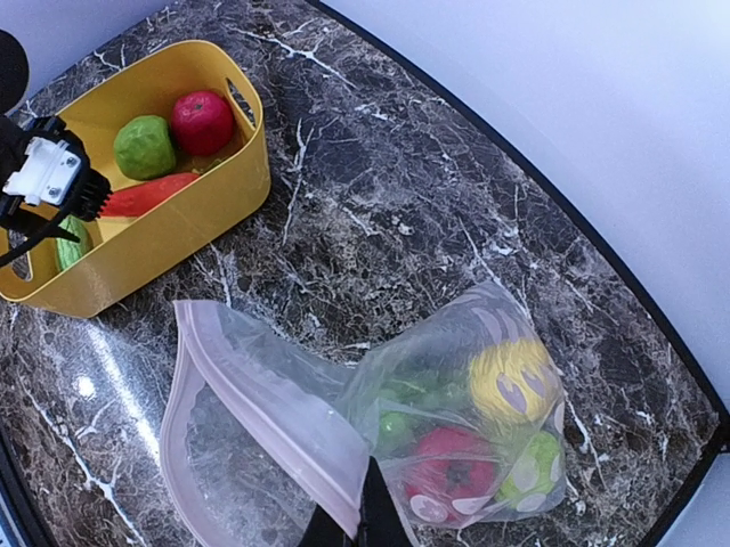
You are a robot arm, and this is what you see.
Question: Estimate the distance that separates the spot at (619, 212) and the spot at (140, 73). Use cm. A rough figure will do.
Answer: approx 56 cm

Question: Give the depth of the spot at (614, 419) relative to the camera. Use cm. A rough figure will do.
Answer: Close to 33 cm.

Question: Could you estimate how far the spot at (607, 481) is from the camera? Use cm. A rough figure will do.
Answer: Maybe 31 cm.

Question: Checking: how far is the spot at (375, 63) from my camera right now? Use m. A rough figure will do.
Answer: About 0.49 m from the camera.

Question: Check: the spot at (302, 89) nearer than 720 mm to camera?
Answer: Yes.

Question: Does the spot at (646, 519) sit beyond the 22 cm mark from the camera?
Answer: Yes.

